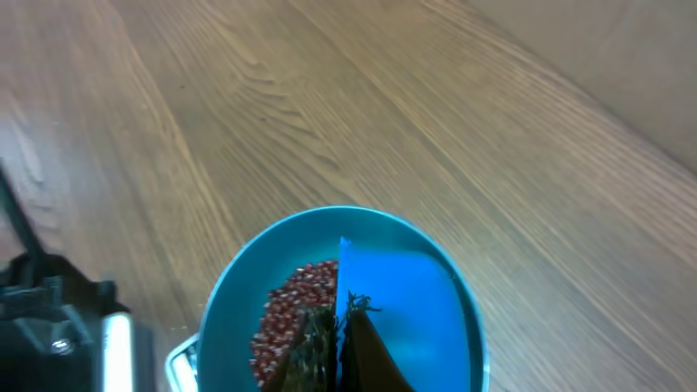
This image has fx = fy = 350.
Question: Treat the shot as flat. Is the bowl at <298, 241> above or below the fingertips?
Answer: The bowl at <298, 241> appears above the fingertips in the shot.

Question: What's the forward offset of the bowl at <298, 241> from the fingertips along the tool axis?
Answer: About 14.8 centimetres along the axis.

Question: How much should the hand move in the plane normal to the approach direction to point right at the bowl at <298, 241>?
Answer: Move the gripper 3.5 centimetres to the left and 6.7 centimetres down.

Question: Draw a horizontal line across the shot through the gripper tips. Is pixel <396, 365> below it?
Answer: Yes.

